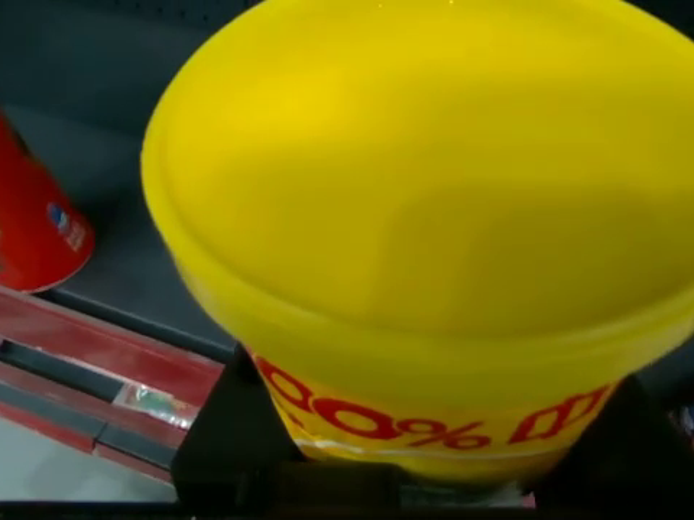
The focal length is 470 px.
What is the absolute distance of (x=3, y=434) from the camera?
3.698ft

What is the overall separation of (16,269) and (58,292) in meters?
0.027

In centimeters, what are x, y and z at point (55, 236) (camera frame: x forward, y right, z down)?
(28.6, -17.1, -1.4)

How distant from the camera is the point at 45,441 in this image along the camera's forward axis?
1.109 m

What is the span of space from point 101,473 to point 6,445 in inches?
9.56

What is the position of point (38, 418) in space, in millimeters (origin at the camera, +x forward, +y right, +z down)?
(1074, -678, 349)

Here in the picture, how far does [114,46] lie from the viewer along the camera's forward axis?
17.76 inches

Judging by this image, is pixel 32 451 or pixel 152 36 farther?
pixel 32 451

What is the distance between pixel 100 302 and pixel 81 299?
13mm

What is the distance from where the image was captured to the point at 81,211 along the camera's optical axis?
1.112ft

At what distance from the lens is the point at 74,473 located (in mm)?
1074

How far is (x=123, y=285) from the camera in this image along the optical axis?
302 mm

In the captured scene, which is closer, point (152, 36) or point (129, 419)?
point (152, 36)

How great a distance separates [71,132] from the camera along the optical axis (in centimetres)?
38.6

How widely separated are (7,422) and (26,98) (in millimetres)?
1028

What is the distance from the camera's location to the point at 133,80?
0.422 metres

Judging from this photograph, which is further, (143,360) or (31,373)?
(31,373)
